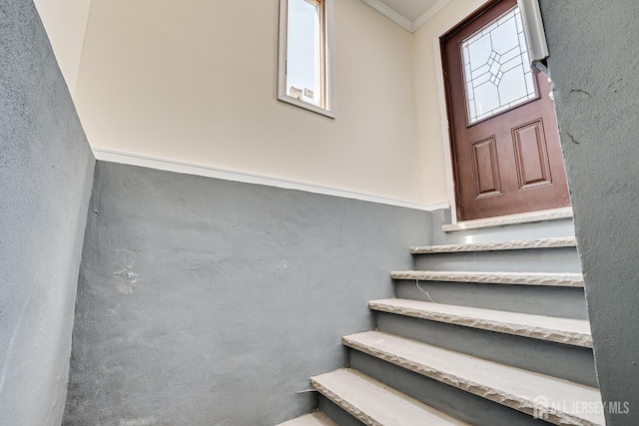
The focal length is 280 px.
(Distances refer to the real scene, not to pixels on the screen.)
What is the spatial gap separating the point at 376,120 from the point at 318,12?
0.94m

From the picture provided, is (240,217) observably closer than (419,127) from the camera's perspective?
Yes

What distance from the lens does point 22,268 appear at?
0.54 meters

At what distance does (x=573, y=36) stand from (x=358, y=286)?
1.39 meters

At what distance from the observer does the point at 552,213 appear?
1.53 metres

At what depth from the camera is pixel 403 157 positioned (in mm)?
2361

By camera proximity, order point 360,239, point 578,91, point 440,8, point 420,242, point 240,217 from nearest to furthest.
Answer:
point 578,91 < point 240,217 < point 360,239 < point 420,242 < point 440,8

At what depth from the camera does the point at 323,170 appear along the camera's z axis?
6.09 ft

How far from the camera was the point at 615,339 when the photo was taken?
502 mm

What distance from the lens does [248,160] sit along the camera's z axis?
1.55 meters

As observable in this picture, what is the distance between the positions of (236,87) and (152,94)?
0.44 meters

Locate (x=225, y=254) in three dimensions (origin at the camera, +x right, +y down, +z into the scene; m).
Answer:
(-0.44, 0.20, 1.30)

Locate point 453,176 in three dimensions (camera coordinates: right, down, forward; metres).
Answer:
(1.10, -0.30, 2.29)

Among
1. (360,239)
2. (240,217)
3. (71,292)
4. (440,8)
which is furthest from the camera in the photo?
(440,8)

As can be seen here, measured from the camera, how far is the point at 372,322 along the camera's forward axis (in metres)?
1.67

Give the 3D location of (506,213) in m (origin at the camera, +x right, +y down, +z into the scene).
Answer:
(1.37, 0.01, 2.03)

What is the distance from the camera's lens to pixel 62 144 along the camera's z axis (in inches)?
27.3

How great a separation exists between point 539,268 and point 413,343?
716 mm

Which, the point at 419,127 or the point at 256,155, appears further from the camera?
the point at 419,127

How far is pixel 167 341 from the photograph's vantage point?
1124 mm

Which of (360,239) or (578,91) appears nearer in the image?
(578,91)

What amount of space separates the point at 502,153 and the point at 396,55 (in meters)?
1.29

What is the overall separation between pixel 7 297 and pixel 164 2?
5.22ft
